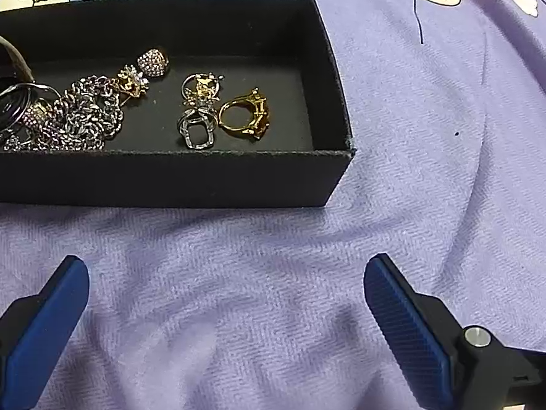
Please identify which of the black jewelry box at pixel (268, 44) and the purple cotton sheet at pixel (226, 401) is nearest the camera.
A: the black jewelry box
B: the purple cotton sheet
B
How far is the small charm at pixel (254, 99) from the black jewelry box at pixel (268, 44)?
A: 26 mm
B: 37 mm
B
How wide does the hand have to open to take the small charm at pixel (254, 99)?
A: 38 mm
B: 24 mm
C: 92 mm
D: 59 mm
B
